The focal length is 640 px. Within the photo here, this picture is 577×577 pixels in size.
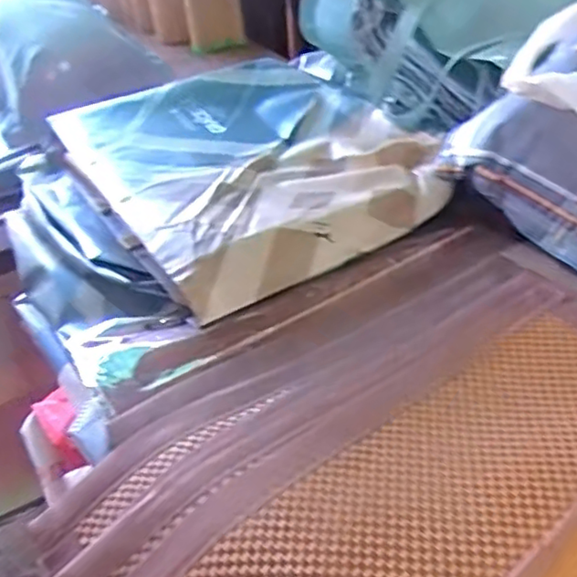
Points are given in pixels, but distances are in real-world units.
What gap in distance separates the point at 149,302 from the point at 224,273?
118 mm

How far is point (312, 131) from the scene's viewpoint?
2.970ft

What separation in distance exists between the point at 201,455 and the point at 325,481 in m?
0.10

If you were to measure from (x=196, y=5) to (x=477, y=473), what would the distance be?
237.7 centimetres

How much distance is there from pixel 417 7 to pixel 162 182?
41.7 centimetres

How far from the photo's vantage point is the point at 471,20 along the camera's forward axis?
0.85m

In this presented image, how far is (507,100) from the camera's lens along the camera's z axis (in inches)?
26.33

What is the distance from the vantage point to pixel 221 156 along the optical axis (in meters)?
0.87

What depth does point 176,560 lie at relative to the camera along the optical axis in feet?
1.37

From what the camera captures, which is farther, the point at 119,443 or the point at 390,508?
the point at 119,443

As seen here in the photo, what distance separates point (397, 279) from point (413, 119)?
0.872ft

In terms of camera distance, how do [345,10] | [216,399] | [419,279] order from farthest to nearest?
1. [345,10]
2. [419,279]
3. [216,399]

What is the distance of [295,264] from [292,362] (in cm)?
13.1

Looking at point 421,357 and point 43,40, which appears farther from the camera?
point 43,40

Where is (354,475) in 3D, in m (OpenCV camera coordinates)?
(0.046, 0.130, 0.449)

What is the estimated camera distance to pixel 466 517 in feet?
1.37

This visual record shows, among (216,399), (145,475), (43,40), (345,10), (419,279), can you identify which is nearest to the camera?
(145,475)

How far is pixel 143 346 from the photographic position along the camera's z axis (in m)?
0.61

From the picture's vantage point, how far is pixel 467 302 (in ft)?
1.98

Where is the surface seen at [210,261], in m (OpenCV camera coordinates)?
(-0.078, -0.027, 0.641)

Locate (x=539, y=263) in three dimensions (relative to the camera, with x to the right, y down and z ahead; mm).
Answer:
(264, -27, 670)

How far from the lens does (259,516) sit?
425 millimetres
